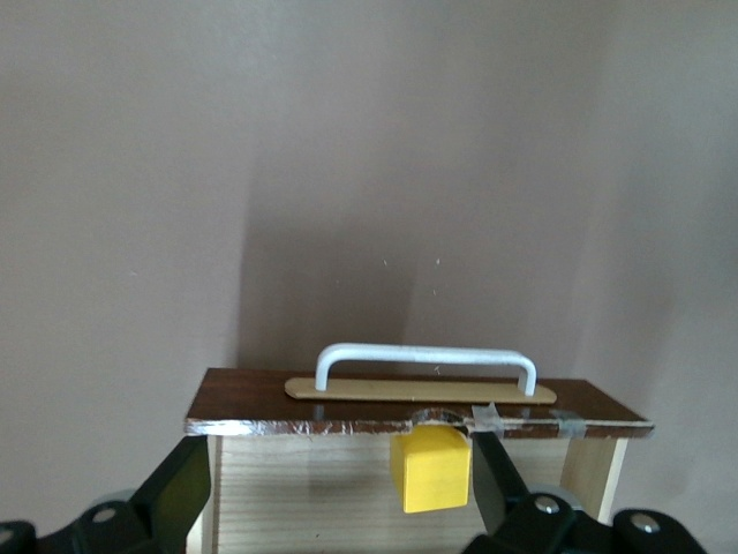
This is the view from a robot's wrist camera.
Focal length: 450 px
In the gripper's forward direction, the gap from the tips to the handle measures 14.0cm.
From the fingertips, the distance to the yellow block comes to 16.5cm.
